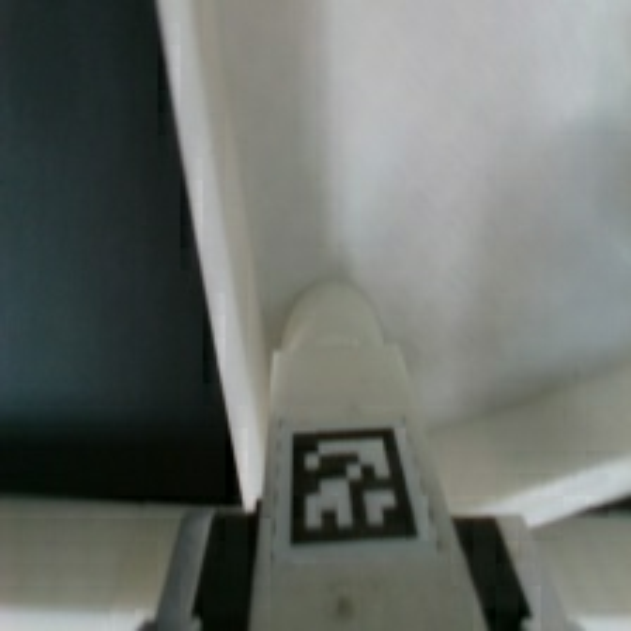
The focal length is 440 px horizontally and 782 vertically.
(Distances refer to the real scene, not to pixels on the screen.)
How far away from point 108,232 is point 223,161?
1.65 inches

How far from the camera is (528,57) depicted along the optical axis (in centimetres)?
12.2

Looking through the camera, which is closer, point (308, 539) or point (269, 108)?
point (308, 539)

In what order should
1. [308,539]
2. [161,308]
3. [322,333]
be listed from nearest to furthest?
[308,539] → [322,333] → [161,308]

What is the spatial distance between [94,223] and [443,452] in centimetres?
11.0

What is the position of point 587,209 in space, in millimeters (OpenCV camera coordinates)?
(78, -16, 130)

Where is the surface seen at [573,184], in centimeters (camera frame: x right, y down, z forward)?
(7.3, -2.0, 12.8)

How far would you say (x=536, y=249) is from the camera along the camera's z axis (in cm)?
13.2

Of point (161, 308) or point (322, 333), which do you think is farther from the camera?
point (161, 308)

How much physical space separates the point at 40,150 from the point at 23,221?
1.3 cm

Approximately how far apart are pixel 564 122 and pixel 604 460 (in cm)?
5.3

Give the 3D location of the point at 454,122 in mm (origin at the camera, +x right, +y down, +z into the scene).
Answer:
(38, -30, 124)

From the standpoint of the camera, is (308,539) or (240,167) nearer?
(308,539)

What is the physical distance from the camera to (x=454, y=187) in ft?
0.42

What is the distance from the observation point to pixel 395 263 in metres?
0.13

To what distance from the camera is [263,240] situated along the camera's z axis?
0.13 meters

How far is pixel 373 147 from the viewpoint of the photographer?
125 millimetres

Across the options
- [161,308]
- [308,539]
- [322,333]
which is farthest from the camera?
[161,308]

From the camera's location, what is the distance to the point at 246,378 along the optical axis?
10.7 centimetres

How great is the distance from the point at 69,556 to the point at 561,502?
138 millimetres

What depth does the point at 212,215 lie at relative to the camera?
99 mm

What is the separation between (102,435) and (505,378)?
0.13 m

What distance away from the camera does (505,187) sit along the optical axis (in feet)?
0.42
